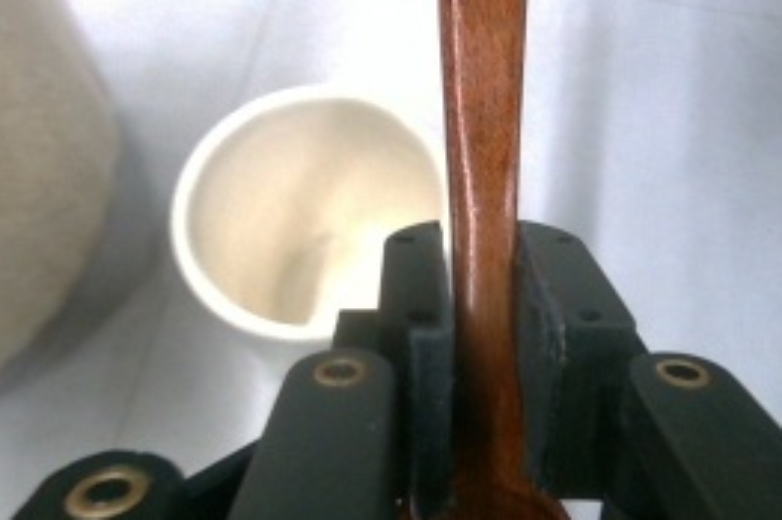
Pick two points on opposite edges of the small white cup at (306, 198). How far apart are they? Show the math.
Physical size ≈ 6.1 cm
Edge pixels: (220, 314), (376, 104)
Apparent size = √((376 − 220)² + (314 − 104)²) = 262 px
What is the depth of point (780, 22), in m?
0.243
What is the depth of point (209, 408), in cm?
20.0
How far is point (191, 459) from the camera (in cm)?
19.6
